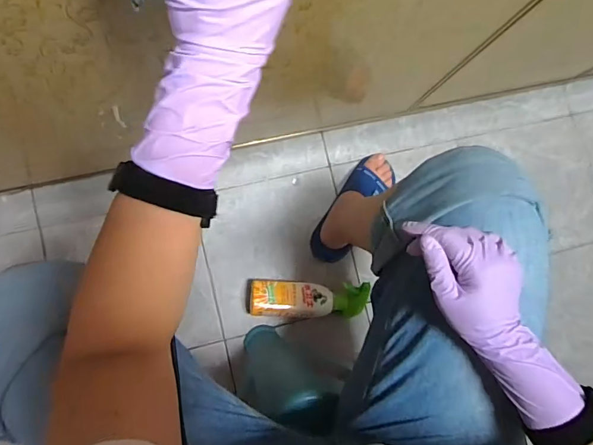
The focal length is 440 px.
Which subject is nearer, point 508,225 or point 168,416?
point 168,416

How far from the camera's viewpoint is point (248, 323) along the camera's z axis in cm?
89.2

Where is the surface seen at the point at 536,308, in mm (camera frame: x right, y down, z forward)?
(239, 86, 449)

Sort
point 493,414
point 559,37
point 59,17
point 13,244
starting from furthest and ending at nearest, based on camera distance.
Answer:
point 559,37, point 13,244, point 493,414, point 59,17

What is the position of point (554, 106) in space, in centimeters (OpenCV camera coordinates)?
(60.8, -27.4, 106.3)

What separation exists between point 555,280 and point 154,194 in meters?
1.014

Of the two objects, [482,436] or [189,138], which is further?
[482,436]

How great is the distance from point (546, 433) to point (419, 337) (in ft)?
0.436

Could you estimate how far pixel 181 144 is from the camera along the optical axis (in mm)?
281

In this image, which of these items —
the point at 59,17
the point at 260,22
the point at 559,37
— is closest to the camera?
the point at 260,22

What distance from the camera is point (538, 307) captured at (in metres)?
0.453

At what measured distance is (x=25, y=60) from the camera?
404 mm

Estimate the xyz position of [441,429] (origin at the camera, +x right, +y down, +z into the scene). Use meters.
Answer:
(0.148, 0.212, 0.456)

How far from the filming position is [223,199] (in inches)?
35.72

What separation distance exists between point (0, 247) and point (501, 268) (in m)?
0.856

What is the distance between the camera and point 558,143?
1073mm

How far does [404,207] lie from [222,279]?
1.588 feet

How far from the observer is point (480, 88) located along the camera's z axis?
3.442 feet

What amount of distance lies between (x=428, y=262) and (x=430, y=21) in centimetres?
32.9

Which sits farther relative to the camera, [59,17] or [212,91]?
[59,17]

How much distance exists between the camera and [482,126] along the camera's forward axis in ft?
3.488

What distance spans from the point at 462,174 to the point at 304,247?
49.7 cm

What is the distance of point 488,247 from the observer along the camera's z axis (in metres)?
0.405
